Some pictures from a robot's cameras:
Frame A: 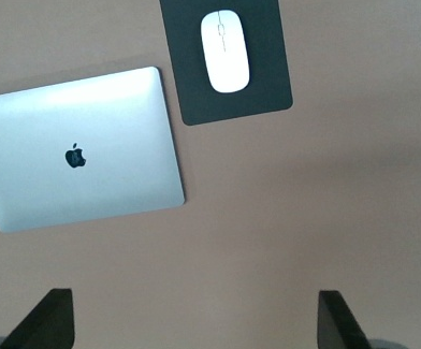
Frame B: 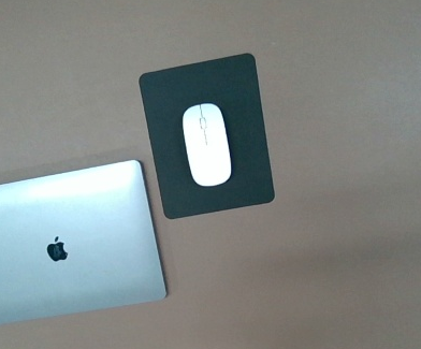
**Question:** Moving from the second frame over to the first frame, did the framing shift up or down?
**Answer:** Down

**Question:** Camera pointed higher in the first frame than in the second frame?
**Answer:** No

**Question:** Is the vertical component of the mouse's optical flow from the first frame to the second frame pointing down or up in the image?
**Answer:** Down

